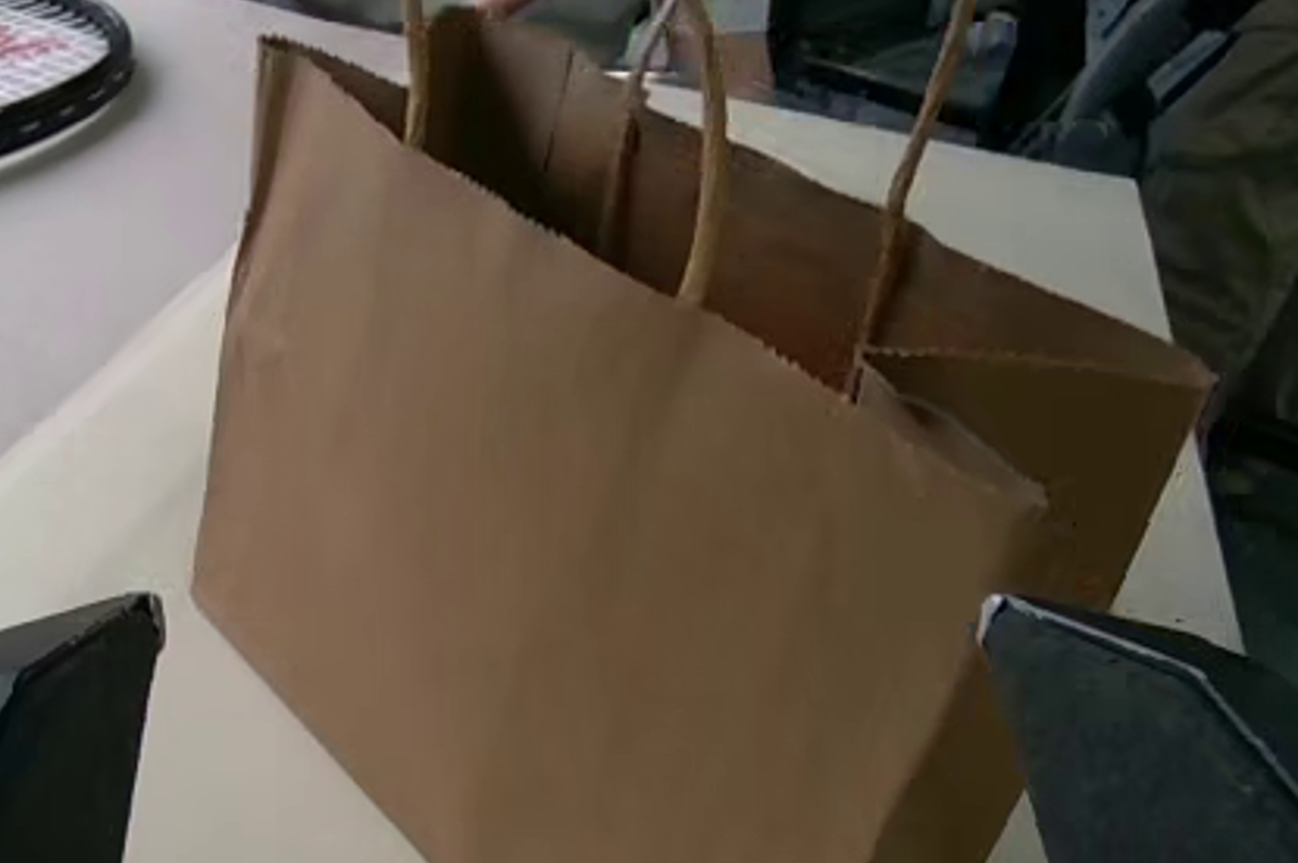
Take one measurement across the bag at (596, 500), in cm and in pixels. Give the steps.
True span ≈ 16.5 cm
Edges: (366, 789), (841, 195)
Span in the image = √((841 - 366)² + (789 - 195)²) = 761 px
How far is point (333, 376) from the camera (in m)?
0.269
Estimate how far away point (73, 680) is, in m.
0.084
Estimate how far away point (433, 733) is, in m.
0.268
